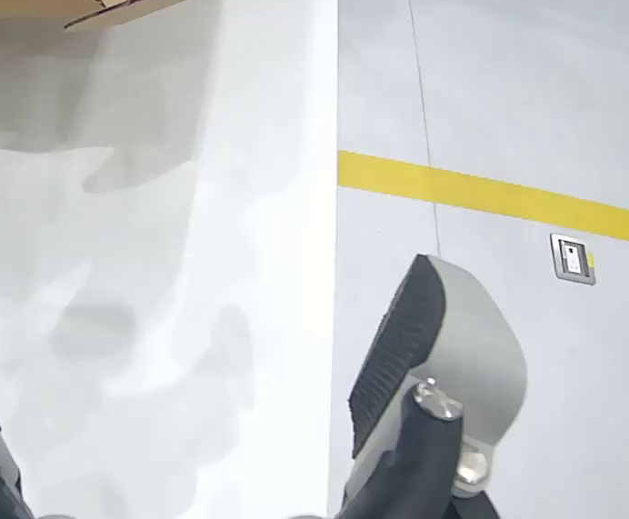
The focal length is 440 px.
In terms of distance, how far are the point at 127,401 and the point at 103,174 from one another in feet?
0.423

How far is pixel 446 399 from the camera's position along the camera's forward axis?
0.082 m

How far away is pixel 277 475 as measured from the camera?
8.81 inches

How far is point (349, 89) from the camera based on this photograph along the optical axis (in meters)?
1.031

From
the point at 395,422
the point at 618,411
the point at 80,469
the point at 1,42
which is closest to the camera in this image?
the point at 395,422

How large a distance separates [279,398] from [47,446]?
4.65 inches

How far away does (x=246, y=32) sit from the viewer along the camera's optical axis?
29.7cm

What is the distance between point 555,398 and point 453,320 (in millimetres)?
1081

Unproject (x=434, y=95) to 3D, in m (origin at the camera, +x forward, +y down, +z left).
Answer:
(1.115, -0.385, -0.281)

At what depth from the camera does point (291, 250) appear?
0.863 ft

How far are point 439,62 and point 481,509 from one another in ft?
3.991

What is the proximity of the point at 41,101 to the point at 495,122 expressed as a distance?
1.130 metres

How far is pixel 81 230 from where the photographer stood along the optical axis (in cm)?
22.3

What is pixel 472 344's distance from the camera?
8.8cm

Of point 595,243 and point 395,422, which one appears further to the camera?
point 595,243

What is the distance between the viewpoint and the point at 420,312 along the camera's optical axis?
0.096 m

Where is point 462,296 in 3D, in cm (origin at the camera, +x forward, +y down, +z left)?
(9.5, 0.8, -2.8)

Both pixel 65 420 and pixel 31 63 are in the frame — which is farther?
pixel 31 63

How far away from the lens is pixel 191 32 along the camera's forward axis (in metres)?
0.283

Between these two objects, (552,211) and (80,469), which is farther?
(552,211)

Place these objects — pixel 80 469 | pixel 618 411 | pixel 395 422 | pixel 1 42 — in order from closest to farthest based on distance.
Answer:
pixel 395 422
pixel 80 469
pixel 1 42
pixel 618 411

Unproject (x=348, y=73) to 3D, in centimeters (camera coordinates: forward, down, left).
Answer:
(104.3, -42.7, -7.8)

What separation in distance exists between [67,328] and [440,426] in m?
0.196
